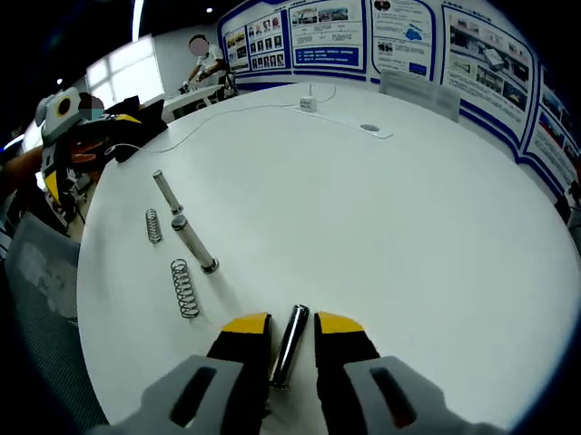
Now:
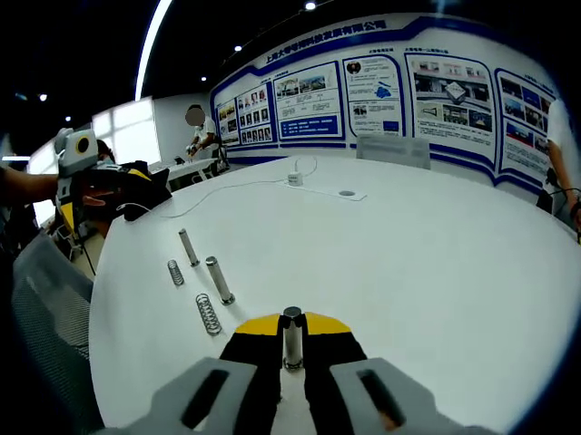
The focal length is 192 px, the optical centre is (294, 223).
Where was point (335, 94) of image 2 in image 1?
[358, 27]
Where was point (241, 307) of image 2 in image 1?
[225, 279]
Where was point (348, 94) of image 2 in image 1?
[373, 29]
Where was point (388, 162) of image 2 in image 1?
[413, 103]
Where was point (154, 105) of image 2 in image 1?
[155, 42]
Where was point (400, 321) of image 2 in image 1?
[425, 322]
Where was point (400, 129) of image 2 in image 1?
[428, 74]
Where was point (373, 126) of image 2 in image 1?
[398, 65]
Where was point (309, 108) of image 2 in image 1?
[328, 37]
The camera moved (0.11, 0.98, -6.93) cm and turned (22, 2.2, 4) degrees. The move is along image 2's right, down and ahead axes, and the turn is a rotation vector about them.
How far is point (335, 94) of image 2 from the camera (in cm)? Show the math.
Match in image 1: (358, 27)
Lens distortion: too large to triangulate
Depth ≈ 189.6 cm
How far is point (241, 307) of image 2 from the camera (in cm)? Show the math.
Match in image 1: (225, 279)
Lens distortion: too large to triangulate
Depth ≈ 18.3 cm
